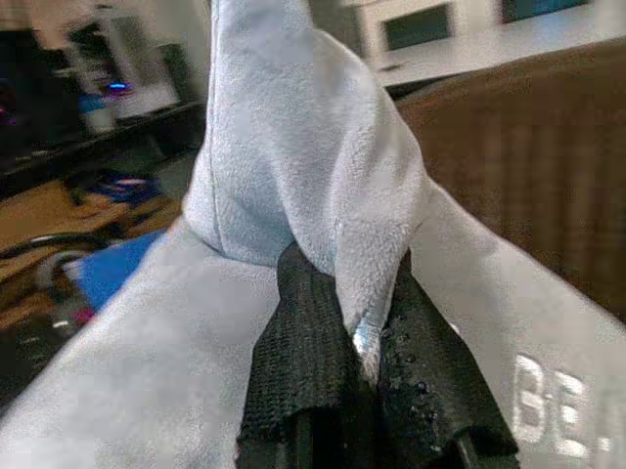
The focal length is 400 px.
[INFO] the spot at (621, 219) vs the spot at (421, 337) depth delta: 374 millimetres.
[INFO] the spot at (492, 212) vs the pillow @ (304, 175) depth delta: 438 millimetres.
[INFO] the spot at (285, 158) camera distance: 89 millimetres.
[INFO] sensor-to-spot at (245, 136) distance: 93 millimetres.
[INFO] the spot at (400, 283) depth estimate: 70 millimetres.
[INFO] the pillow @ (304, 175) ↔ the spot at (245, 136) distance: 18 millimetres.
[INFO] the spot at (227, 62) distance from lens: 89 millimetres.
